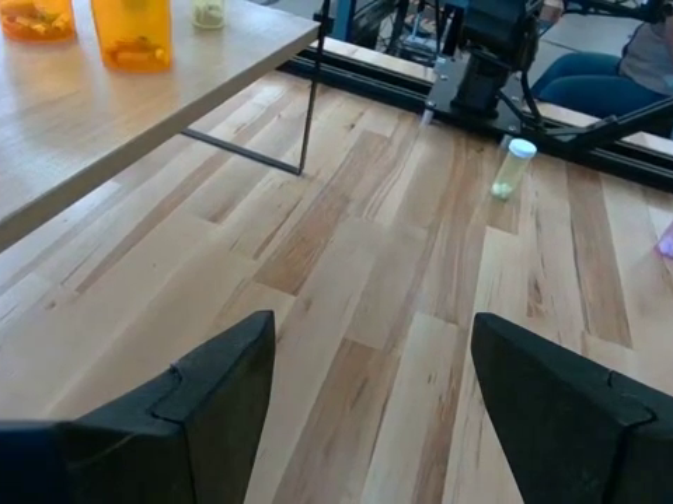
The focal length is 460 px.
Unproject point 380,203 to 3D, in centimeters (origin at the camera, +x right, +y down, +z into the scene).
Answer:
(4.5, -4.9, 45.9)

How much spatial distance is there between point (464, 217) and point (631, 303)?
170 millimetres

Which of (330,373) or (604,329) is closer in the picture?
(330,373)

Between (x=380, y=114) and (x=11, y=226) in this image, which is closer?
(x=11, y=226)

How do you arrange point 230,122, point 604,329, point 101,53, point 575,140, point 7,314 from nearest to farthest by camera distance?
point 101,53
point 7,314
point 604,329
point 230,122
point 575,140

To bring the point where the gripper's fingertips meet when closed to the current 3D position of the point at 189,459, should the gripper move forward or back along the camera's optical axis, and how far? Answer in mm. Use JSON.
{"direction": "back", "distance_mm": 52}

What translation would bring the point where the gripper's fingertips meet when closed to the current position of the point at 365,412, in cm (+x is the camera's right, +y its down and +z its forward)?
(0.7, 8.2, 17.9)

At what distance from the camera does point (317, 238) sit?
0.403 m

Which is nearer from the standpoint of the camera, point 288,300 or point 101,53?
point 101,53

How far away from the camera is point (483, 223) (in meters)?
0.462

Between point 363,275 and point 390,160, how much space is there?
19.5 cm

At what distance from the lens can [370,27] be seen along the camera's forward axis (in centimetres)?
216.4

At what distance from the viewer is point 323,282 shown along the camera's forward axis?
1.201 ft

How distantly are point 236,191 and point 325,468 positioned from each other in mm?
270

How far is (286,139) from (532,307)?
1.036 ft

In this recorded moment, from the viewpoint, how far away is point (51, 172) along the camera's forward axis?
18.2cm

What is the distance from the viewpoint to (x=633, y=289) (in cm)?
42.2

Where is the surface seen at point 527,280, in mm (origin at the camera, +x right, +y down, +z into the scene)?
(173, 26, 407)

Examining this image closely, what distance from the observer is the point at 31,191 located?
172 millimetres

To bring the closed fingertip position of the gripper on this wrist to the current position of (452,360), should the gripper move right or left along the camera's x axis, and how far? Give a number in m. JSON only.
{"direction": "right", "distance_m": 0.073}

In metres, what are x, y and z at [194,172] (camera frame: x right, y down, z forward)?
(-0.139, -0.077, 0.445)

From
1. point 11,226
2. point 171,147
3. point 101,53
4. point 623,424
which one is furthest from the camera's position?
point 171,147

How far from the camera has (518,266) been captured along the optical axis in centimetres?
42.0

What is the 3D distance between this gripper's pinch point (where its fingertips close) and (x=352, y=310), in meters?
0.242

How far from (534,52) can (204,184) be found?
420 mm

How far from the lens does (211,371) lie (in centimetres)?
7.2

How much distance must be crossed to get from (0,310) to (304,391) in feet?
0.681
